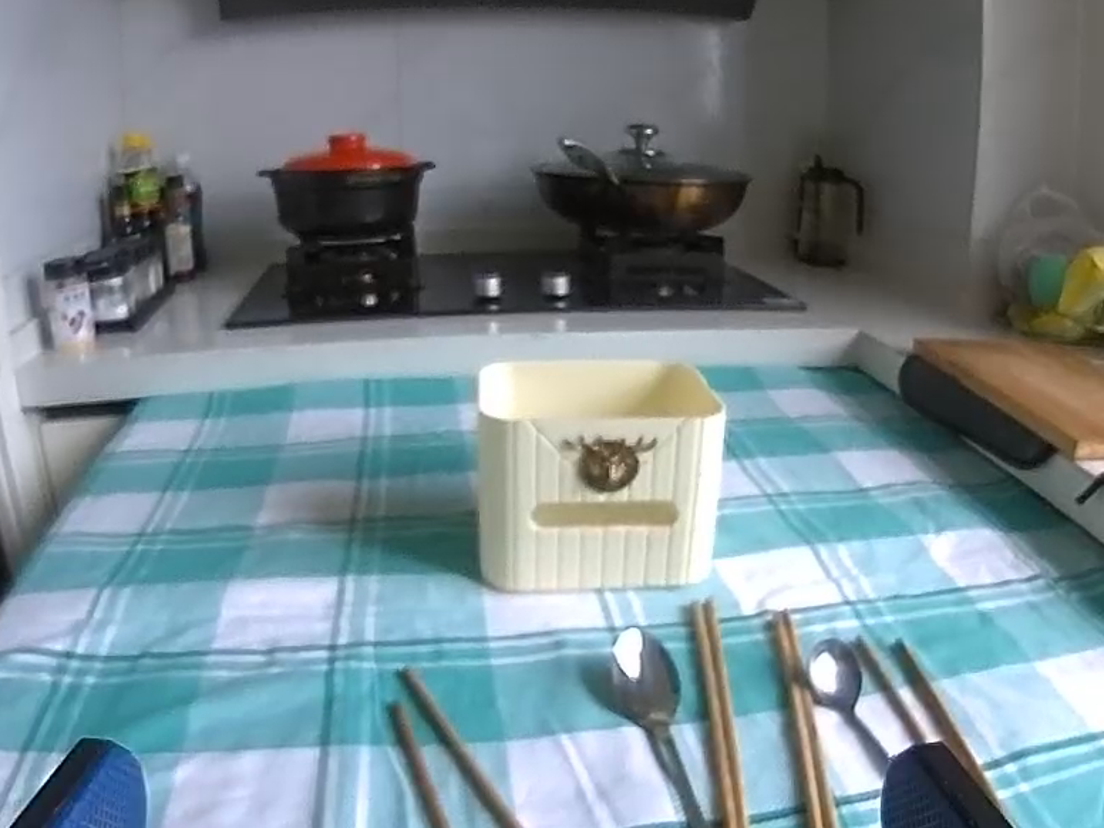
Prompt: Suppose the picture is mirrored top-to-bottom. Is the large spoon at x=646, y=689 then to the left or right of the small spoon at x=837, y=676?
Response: Left.

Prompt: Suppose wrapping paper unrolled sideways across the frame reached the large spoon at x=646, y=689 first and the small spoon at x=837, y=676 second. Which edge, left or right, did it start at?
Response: Left.

